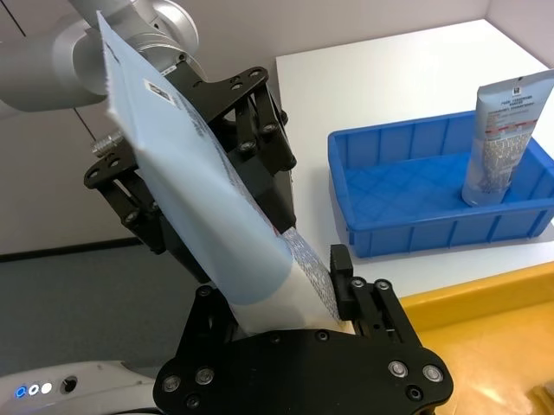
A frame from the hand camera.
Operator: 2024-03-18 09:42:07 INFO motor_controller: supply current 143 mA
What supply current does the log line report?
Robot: The log line reports a supply current of 143 mA.
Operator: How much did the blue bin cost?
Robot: The photo can't tell me that.
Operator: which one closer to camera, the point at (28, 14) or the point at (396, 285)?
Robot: point at (396, 285)
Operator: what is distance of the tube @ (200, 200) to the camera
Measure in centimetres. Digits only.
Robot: 7.4
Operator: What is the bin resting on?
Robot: A white, flat surface.
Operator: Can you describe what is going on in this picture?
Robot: A black gripper is holding a light blue and white tube in front of the camera. To the right, a similar-looking tube stands in a blue plastic bin on a white surface. Part of a robot arm shows at the upper left, and there is something yellow at the lower right.
